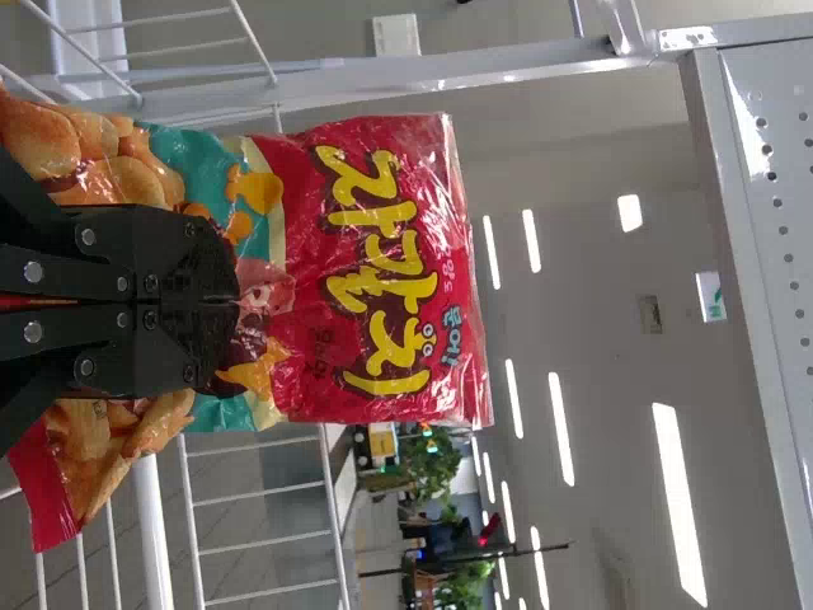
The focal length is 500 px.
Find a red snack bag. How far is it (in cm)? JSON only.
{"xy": [379, 337], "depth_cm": 21.8}
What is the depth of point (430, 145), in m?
0.26
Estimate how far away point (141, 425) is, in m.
0.18
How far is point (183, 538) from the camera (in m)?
0.65
